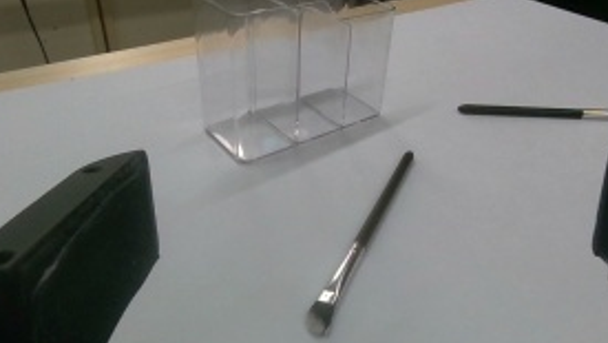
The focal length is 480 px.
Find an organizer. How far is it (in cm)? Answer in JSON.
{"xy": [292, 60], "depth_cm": 29.6}
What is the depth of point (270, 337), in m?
0.207
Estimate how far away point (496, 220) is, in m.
0.280
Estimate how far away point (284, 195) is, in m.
0.289
